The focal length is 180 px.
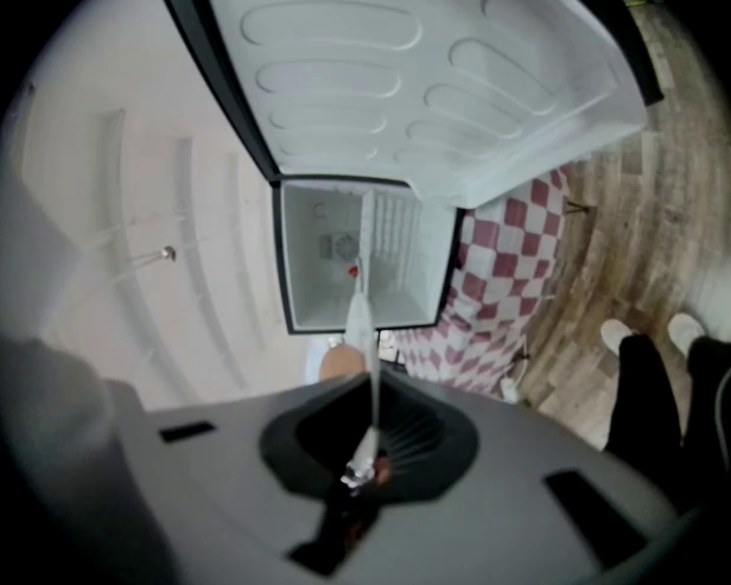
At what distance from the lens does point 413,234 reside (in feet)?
2.016

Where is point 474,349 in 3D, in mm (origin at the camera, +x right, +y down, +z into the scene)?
(340, 182, 497)

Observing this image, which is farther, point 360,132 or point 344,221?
point 344,221

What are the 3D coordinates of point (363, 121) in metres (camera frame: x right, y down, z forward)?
(-0.004, -0.218, 0.175)

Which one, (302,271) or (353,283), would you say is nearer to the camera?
(302,271)

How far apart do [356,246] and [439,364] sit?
508mm

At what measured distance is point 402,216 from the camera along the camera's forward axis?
585 millimetres

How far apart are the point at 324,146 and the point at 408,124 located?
4.95 inches

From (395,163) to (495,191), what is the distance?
18.2cm

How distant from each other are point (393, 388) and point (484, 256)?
1.355ft

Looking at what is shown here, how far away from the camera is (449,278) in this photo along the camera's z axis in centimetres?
48.5

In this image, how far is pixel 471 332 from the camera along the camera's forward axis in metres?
0.453

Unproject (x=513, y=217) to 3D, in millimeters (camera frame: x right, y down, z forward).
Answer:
(339, -171, 320)

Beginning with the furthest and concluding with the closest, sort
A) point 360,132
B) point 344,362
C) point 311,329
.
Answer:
point 311,329 → point 360,132 → point 344,362

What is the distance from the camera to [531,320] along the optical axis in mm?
503

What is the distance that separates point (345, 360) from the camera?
6.01 inches

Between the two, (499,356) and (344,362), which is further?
(499,356)

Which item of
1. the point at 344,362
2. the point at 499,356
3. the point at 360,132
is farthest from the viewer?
the point at 499,356

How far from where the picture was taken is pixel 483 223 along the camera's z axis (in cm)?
36.5

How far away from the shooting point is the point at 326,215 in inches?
21.68

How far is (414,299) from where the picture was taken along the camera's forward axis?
2.123 ft

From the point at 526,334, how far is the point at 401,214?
26.78 inches

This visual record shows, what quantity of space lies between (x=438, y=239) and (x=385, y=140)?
32.7 centimetres
